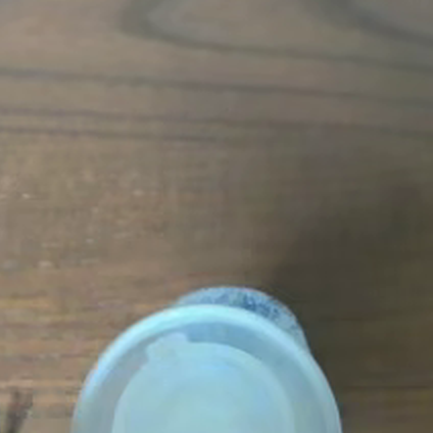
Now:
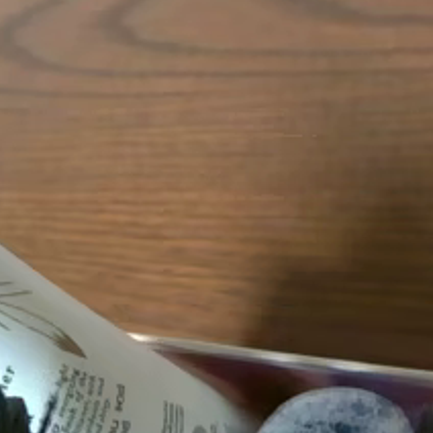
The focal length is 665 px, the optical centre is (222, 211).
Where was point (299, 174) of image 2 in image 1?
out of view
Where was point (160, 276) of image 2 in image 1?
out of view
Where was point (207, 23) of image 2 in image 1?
out of view
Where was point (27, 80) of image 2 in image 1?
out of view
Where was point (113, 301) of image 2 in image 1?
out of view
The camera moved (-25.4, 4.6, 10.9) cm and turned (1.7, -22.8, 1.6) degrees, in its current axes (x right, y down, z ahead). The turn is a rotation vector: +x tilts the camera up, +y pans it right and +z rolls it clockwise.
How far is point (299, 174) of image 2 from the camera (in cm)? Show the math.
Match in image 1: out of view, so can't triangulate
Depth by eye ≈ 28.9 cm
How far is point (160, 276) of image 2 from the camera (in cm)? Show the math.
Match in image 1: out of view, so can't triangulate
Depth by eye ≈ 29.6 cm
